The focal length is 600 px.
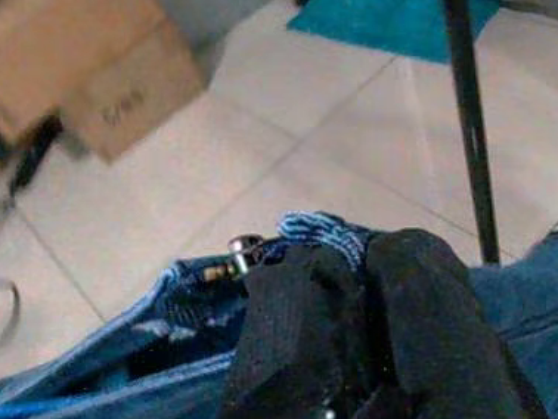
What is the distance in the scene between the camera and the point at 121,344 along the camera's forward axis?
0.14 m

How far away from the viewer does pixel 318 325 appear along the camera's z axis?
0.224 feet

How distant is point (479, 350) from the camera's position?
0.06 m

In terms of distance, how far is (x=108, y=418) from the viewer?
0.14 m

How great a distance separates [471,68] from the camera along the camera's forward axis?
0.51m

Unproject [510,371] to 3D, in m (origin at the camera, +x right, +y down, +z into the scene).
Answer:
(0.025, 0.018, 0.064)

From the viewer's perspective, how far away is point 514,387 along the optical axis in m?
0.06

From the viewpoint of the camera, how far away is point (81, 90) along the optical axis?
57.95 inches

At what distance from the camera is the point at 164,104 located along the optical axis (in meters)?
1.61

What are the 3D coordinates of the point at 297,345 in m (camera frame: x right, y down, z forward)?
(0.002, 0.015, 0.066)

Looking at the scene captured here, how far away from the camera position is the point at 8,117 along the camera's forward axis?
4.622 ft
